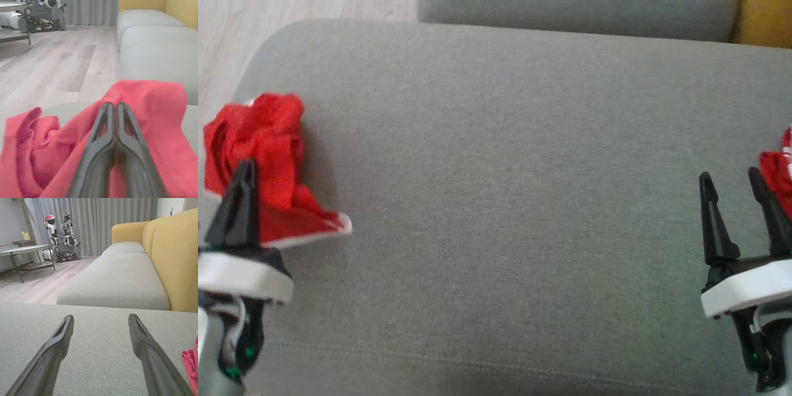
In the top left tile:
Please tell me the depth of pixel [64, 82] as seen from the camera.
About 152 centimeters

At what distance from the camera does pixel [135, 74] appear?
About 74 centimeters

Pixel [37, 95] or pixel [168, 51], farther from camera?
Pixel [37, 95]

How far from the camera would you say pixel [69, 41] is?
About 261 centimeters

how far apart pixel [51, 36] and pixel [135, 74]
About 239 centimeters

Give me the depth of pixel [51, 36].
About 287 centimeters

